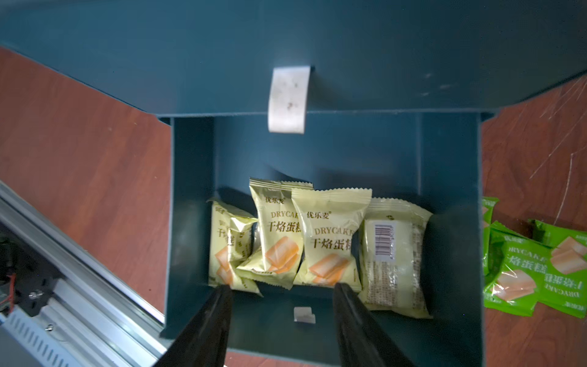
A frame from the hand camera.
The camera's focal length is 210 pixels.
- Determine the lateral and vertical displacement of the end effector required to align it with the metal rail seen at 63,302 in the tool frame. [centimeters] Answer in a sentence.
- To center the metal rail seen at 63,302 on the tool axis, the gripper moves 32.9 centimeters left and 19.7 centimeters down.
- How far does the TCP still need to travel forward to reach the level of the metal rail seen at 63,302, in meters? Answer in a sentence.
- The along-axis distance from the fingertips to the metal rail seen at 63,302 works out to 0.131 meters.
